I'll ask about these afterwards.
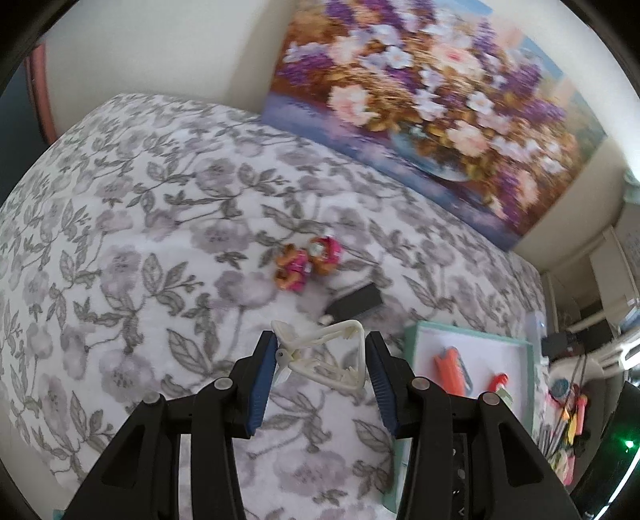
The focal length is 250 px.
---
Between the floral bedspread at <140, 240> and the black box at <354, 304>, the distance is 26.5 cm.
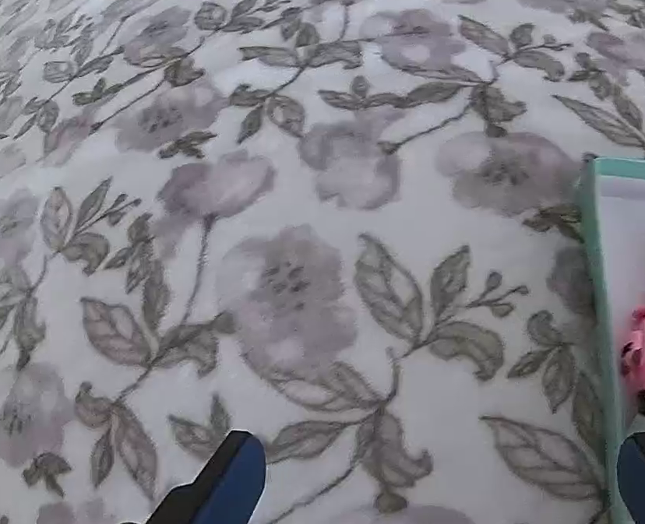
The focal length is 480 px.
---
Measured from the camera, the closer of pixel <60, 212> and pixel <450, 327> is pixel <450, 327>.
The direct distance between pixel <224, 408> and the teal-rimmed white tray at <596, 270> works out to 17.6 cm.
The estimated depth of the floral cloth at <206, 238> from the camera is 24.5 cm.
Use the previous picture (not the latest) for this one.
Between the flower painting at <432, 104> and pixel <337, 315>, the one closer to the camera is pixel <337, 315>.
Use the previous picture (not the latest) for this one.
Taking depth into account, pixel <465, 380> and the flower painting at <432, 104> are 41.2 cm apart.
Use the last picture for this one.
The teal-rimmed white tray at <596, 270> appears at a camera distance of 18.4 cm.
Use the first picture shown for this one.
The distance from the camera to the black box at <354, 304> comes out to 24.2 cm.
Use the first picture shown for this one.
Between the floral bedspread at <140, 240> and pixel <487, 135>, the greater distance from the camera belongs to pixel <487, 135>.
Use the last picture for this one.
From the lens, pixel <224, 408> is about 20.4 cm away.
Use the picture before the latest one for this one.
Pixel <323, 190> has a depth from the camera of 35.1 cm.
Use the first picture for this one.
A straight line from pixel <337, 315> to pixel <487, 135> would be 38.8 cm long.
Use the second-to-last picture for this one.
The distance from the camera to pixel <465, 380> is 25.5 cm.
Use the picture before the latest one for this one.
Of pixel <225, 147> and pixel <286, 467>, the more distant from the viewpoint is pixel <225, 147>.
